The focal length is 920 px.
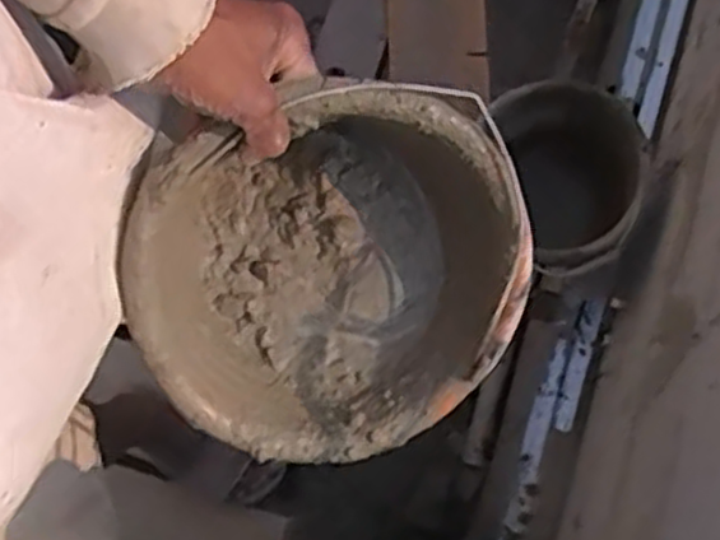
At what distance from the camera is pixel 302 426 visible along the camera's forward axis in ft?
2.068

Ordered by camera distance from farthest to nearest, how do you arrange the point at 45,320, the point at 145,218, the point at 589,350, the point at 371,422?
the point at 589,350, the point at 371,422, the point at 145,218, the point at 45,320

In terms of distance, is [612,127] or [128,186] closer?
[128,186]

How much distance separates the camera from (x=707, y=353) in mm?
916

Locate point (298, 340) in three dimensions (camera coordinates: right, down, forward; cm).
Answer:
(-4.4, 5.1, 66.8)

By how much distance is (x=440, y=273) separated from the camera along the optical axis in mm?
700

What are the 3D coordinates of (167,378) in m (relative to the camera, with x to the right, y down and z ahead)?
(-0.122, 0.069, 0.590)

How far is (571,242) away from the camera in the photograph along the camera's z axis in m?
1.419

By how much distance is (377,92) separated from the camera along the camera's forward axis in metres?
0.549

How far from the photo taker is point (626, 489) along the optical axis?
1.118 meters

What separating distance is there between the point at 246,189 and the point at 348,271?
99 millimetres

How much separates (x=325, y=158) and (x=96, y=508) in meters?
0.446

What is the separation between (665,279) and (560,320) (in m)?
0.357

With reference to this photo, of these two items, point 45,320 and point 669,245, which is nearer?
point 45,320

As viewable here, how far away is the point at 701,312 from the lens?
972 mm

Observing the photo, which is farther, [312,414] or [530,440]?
[530,440]

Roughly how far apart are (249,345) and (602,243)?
33.25 inches

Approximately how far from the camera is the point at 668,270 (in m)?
1.182

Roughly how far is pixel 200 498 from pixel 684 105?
0.995 meters

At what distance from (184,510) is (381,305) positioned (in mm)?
848

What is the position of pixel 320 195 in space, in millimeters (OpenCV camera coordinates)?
(-29, -55, 676)

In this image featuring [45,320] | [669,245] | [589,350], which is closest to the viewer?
[45,320]

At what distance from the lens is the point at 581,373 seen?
4.956 feet
